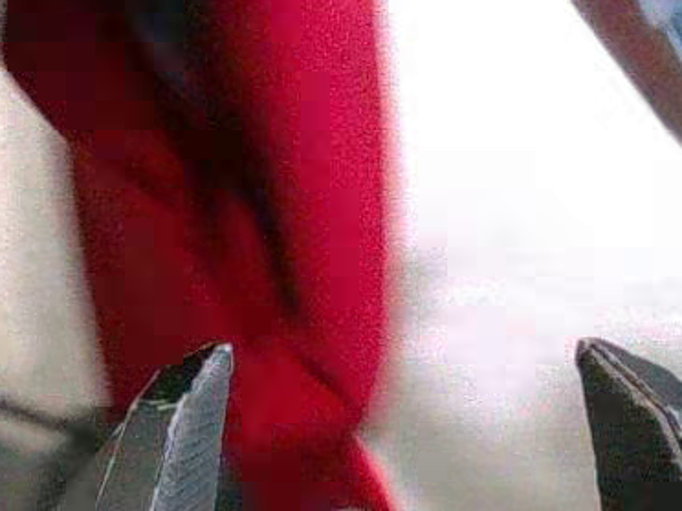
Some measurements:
What's the distance from my viewpoint to the surface at (666, 510)? 0.080 m
Checking: how far is the surface at (637, 372) from my camera right now? 0.095 m
Say how far the surface at (637, 372) is from the surface at (670, 385). 0.005 m
i need the depth for the surface at (85, 504) 0.074 m
